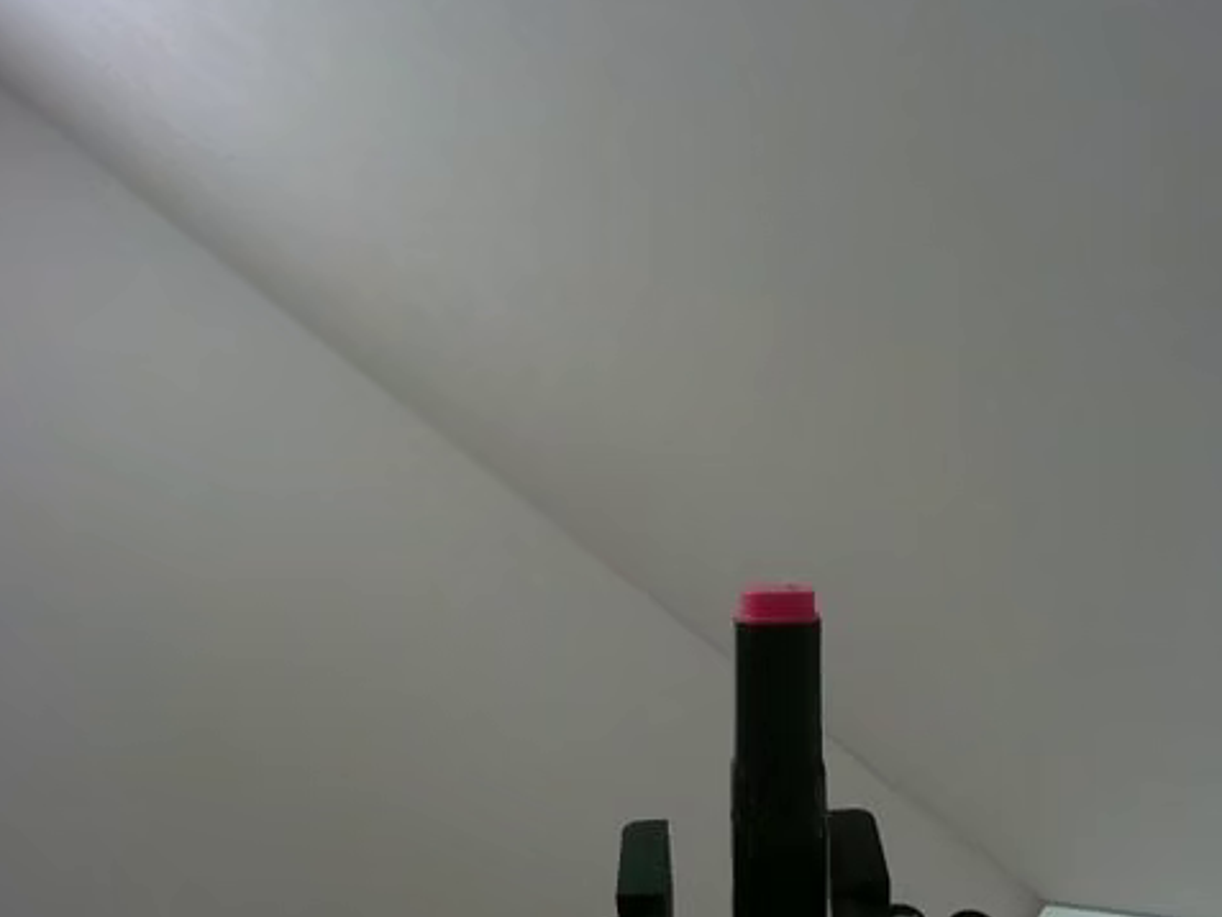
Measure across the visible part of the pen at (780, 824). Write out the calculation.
Physical size ≈ 1.4 cm
Opposite edges: (734, 825), (826, 824)
Size in the image = √((826 − 734)² + (825 − 824)²) = 92 px
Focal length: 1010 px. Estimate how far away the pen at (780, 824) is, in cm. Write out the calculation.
Distance = focal length × physical size ÷ size in the image = 1010 × 1.4 ÷ 92 = 15.4 cm
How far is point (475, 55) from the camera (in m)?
0.38
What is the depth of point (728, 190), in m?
0.36
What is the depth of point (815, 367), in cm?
41.9
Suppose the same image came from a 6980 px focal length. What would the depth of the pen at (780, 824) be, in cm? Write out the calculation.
Distance = focal length × physical size ÷ size in the image = 6980 × 1.4 ÷ 92 = 106.2 cm
